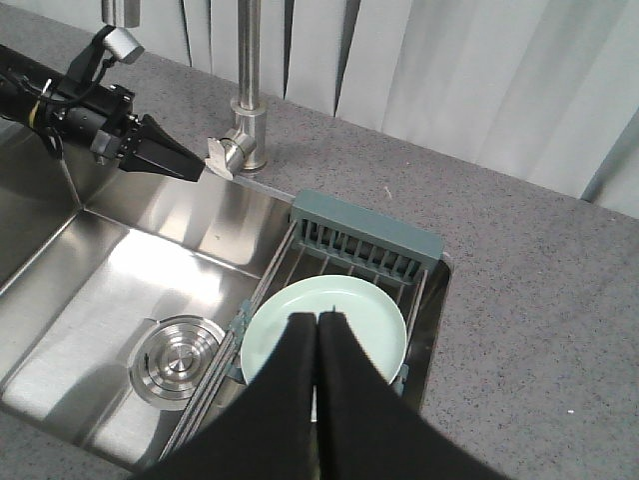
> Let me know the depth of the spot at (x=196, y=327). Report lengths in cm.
71.7
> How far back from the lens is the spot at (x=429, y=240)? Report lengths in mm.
601
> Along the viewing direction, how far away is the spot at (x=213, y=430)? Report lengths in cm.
7.0
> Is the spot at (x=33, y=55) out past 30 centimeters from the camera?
yes
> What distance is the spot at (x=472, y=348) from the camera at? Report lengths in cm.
52.1
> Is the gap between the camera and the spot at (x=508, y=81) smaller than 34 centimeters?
no
